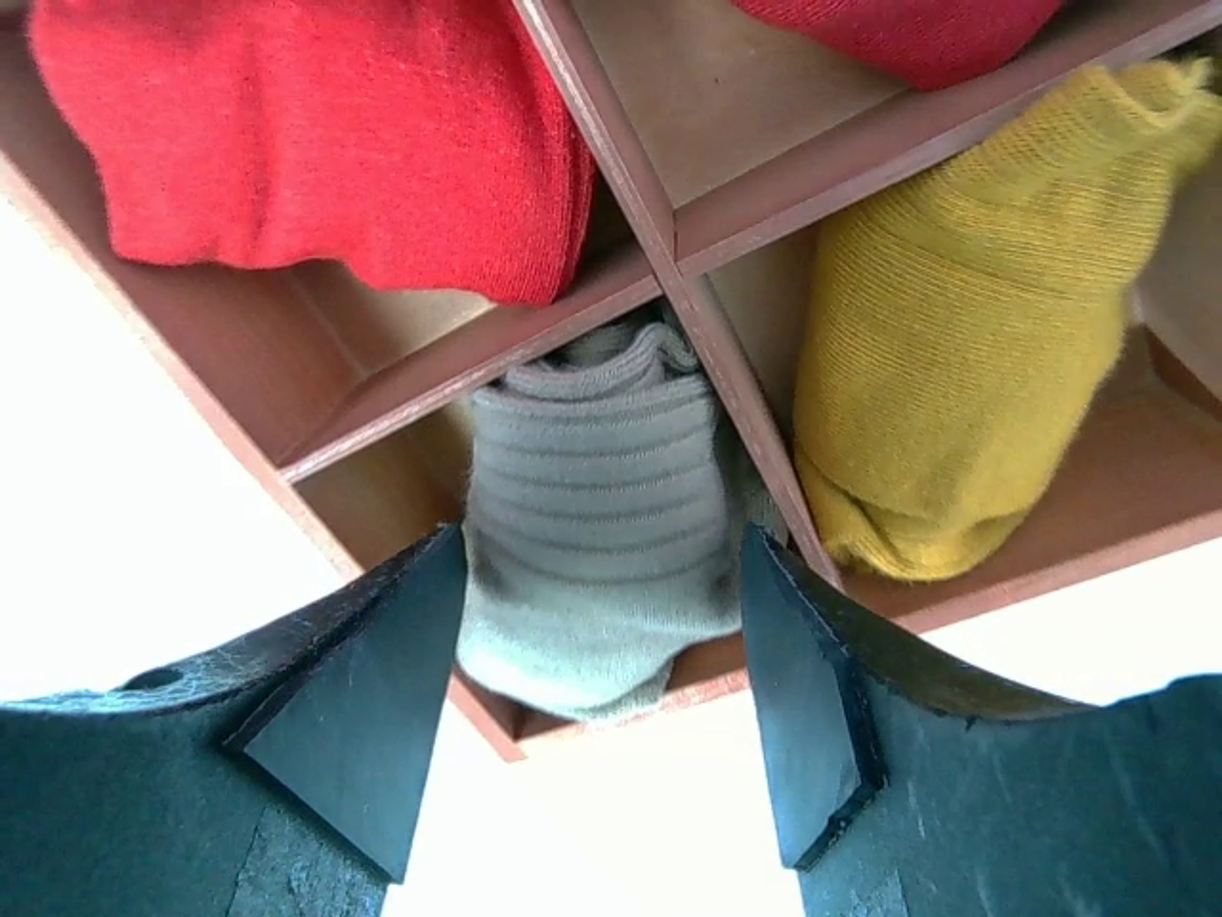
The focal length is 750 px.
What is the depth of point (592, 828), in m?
0.268
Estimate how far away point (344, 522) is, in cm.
15.2
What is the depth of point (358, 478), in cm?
15.9
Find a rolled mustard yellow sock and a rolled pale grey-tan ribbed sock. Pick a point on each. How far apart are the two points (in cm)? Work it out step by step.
Rolled mustard yellow sock: pixel (955, 344), depth ≈ 12.4 cm
Rolled pale grey-tan ribbed sock: pixel (596, 476), depth ≈ 13.4 cm
Difference in the image plane ≈ 6.4 cm
Depth difference = 13.4 − 12.4 = 1.0 cm
Straight-line distance = √(difference in the image plane² + depth difference²) = √(6.4² + 1.0²) = 6.5 cm
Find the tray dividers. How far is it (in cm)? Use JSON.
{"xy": [629, 184], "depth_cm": 11.3}
